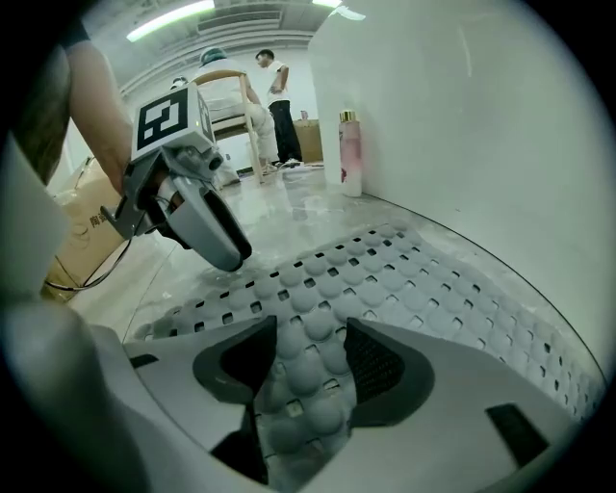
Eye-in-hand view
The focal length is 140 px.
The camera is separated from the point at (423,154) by 0.178 m.
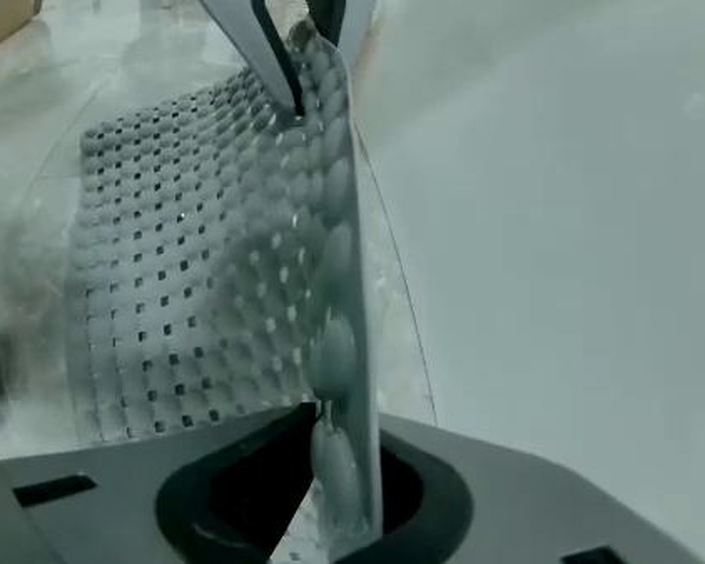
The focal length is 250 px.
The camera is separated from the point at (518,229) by 0.208 m.
